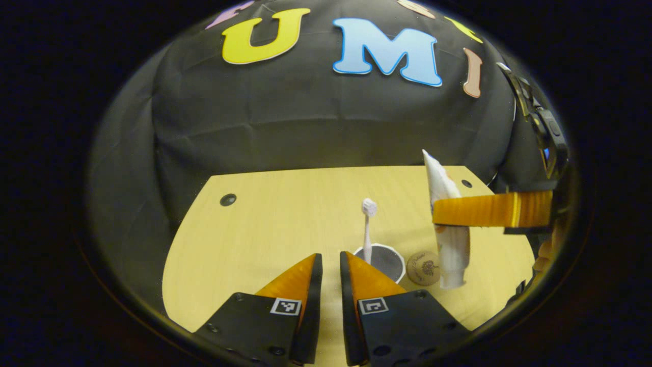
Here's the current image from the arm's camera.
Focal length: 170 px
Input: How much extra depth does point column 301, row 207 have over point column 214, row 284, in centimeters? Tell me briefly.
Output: The gap is 22.7 centimeters.
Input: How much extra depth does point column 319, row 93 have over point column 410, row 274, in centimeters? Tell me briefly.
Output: The gap is 19.0 centimeters.
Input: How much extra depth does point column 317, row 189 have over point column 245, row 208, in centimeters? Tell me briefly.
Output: The gap is 8.5 centimeters.
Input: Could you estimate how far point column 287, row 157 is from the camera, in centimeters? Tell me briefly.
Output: Close to 62.1 centimeters.
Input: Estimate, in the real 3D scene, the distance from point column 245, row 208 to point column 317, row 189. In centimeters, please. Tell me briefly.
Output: approx 24.0 centimeters
